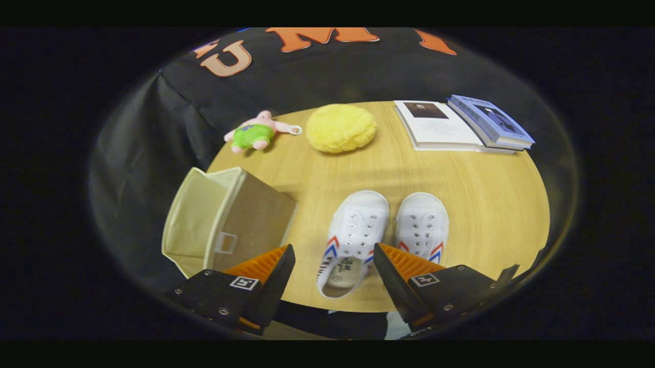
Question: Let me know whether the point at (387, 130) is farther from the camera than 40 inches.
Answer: nope

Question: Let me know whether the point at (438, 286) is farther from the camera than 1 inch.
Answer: yep

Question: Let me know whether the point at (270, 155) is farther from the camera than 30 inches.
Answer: nope

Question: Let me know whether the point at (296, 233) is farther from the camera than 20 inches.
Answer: nope

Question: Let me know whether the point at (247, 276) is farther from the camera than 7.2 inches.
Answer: nope

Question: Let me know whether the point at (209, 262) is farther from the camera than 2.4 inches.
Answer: yep

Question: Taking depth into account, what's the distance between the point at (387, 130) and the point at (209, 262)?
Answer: 18.8 inches

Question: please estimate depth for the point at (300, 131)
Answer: 19.1 inches

